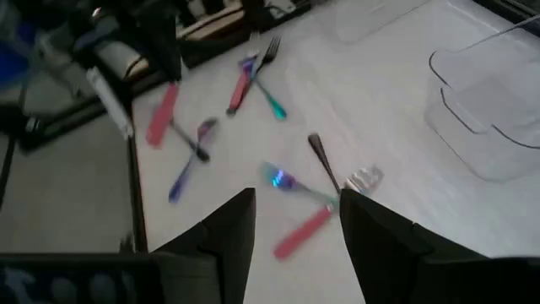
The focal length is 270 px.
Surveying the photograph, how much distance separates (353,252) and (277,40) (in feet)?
1.95

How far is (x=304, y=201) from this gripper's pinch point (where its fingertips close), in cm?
30.8

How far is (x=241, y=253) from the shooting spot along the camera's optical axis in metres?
0.08

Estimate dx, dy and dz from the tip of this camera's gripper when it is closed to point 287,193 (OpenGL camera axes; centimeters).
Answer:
(1.1, -4.3, -31.4)

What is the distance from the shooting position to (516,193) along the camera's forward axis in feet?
1.12

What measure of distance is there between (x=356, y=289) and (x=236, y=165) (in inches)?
10.28

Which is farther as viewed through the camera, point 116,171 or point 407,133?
point 116,171

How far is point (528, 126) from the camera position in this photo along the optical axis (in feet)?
1.22

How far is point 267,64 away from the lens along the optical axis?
1.925ft

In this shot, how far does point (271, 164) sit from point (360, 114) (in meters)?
0.17

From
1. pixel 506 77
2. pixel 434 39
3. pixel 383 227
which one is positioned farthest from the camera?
pixel 434 39

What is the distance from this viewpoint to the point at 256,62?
595 mm

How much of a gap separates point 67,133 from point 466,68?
853 mm

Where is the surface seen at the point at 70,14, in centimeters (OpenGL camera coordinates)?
(-21.5, 14.7, -28.6)

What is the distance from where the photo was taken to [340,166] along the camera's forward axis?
422mm

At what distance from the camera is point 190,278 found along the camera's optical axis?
0.04 m

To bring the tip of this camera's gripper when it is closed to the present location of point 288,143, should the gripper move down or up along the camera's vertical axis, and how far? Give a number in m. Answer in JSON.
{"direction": "up", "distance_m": 0.037}

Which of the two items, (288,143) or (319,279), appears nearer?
(319,279)

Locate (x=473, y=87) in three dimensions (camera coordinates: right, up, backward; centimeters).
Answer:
(31.4, 10.4, -42.5)

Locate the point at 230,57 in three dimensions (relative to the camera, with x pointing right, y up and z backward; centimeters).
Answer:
(-9.9, 22.2, -63.1)

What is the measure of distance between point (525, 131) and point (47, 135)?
93.8 centimetres

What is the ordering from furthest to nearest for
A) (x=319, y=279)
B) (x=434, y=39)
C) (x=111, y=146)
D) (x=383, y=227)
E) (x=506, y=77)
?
(x=111, y=146), (x=434, y=39), (x=506, y=77), (x=319, y=279), (x=383, y=227)

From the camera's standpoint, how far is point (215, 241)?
64mm

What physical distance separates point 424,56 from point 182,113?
1.581 ft

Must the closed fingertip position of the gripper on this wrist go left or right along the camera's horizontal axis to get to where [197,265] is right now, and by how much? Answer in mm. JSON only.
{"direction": "left", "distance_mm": 24}

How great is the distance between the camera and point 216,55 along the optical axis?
2.140 ft

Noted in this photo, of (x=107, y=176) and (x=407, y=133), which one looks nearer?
(x=407, y=133)
